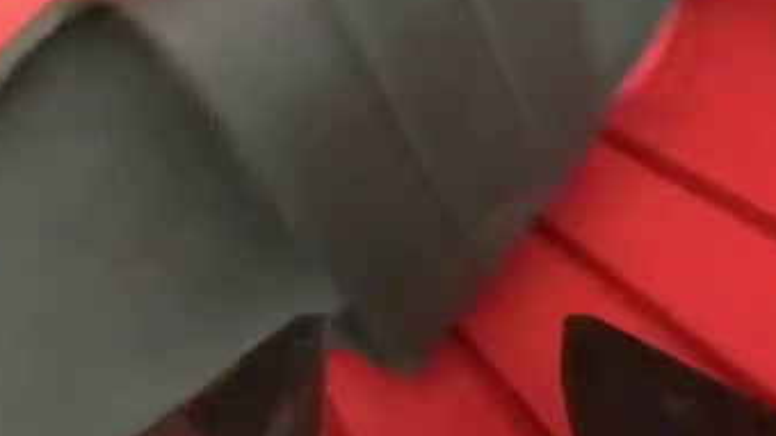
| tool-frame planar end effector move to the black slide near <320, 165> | left: 19 millimetres, up: 21 millimetres |
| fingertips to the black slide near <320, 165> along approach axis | 20 millimetres |
